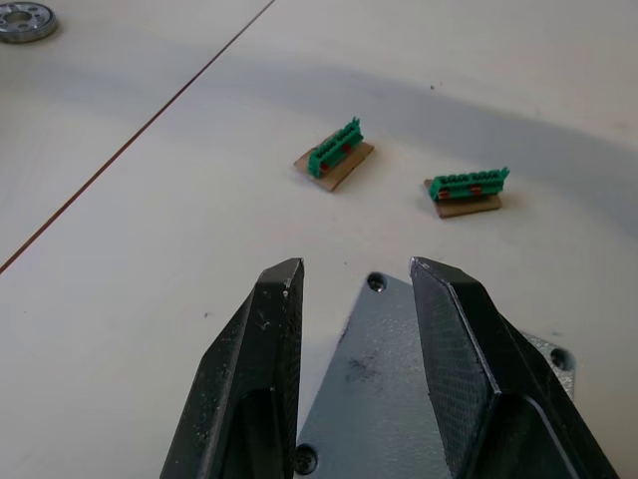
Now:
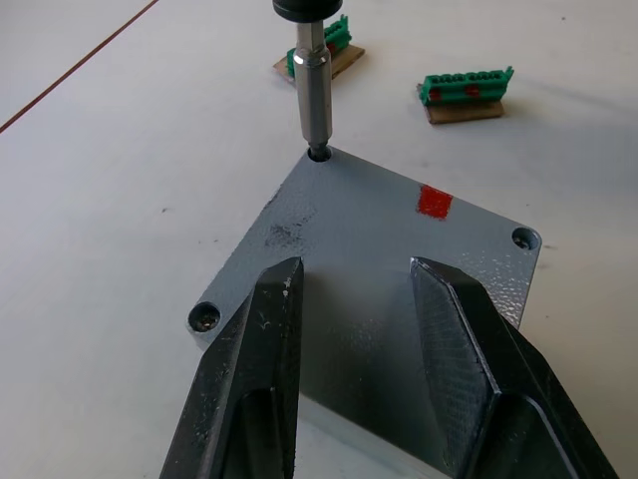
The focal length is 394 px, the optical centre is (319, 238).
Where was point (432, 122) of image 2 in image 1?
[441, 216]
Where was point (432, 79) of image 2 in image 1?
[441, 179]
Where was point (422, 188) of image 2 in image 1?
hidden
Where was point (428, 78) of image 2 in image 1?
[437, 178]
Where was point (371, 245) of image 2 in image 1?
hidden
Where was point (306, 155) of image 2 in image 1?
[368, 281]
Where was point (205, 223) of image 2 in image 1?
hidden
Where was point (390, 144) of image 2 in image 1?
[407, 238]
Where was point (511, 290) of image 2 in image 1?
hidden
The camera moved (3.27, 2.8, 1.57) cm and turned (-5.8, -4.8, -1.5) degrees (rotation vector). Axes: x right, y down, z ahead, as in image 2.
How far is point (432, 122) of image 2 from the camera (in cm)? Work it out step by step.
Match in image 1: (441, 216)
Lens distortion: small
With the camera's turn undone = (441, 216) rotated by (5.8, 4.8, 1.5) degrees = (481, 178)
Disparity in y = 178 - 122 = 56 px
Pixels from centre = 178 - 238 = -60 px
Depth = (focal length * move down - pixels from centre * move ahead) / disparity = (394 * 2.8 - (-60) * 1.57) / 56 = (1103.2 - (-94.2)) / 56 = 1197.4 / 56 = 21.4 cm
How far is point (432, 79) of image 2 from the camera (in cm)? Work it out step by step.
Match in image 1: (441, 179)
Lens distortion: small
With the camera's turn undone = (441, 179) rotated by (5.8, 4.8, 1.5) degrees = (483, 139)
Disparity in y = 139 - 79 = 60 px
Pixels from centre = 139 - 238 = -99 px
Depth = (focal length * move down - pixels from centre * move ahead) / disparity = (394 * 2.8 - (-99) * 1.57) / 60 = (1103.2 - (-155.43)) / 60 = 1258.63 / 60 = 21.0 cm
